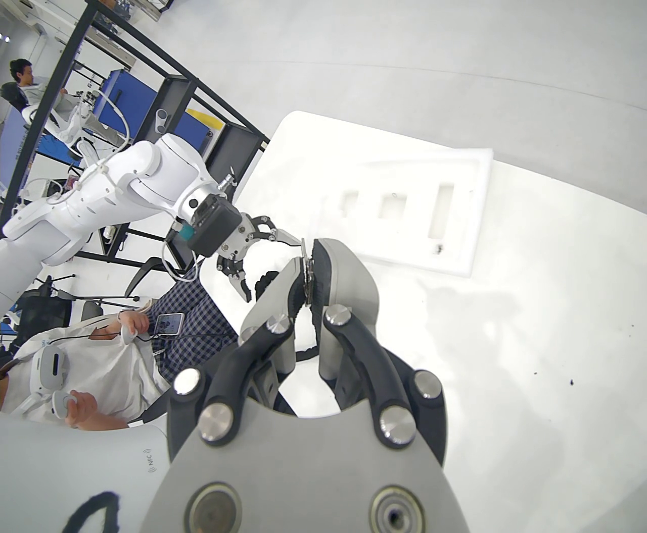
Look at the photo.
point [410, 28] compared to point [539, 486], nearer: point [539, 486]
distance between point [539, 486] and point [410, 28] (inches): 77
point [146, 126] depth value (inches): 38
